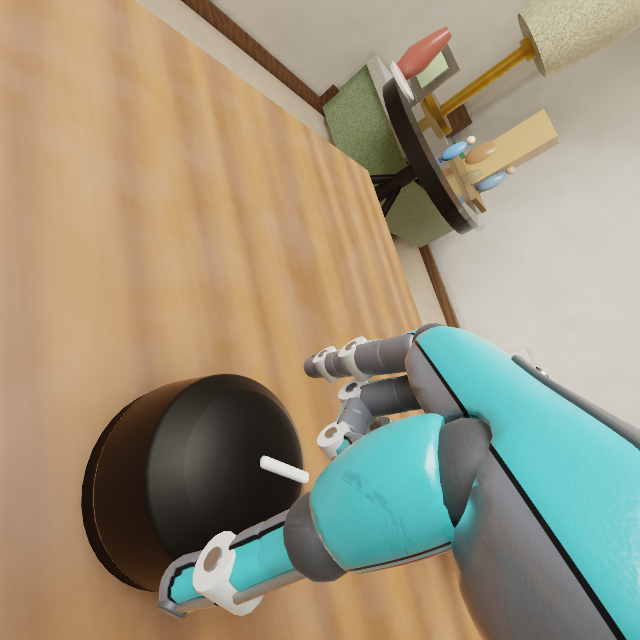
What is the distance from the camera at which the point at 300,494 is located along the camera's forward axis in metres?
0.162

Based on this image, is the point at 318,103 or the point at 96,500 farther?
the point at 318,103

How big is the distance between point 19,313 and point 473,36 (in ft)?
11.022

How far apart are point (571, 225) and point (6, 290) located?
349.6 centimetres

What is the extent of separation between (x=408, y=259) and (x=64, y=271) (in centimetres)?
317.2

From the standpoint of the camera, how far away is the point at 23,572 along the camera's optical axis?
12.3cm

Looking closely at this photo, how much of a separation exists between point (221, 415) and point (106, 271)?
10.2 cm

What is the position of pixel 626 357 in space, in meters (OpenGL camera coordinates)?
(2.209, -0.270, -2.608)

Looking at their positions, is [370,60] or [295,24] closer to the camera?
[295,24]

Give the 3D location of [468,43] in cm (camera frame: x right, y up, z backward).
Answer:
(106.8, 198.9, -260.3)

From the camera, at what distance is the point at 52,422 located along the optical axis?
144 mm

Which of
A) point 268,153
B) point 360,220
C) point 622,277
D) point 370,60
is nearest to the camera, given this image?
point 268,153

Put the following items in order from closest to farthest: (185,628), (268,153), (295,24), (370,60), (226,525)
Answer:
(226,525)
(185,628)
(268,153)
(295,24)
(370,60)

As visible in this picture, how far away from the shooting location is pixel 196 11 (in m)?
1.948

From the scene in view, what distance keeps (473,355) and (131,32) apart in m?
0.335

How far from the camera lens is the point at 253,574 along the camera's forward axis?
0.067 metres

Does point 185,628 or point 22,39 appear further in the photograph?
point 22,39

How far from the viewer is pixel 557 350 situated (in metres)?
2.864

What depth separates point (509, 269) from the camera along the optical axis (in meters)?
3.098

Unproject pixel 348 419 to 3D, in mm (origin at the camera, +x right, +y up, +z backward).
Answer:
(8, -28, -102)

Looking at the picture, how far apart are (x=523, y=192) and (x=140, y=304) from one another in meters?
3.558

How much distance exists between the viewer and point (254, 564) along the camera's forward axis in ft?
0.221

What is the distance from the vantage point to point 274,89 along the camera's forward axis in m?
2.354
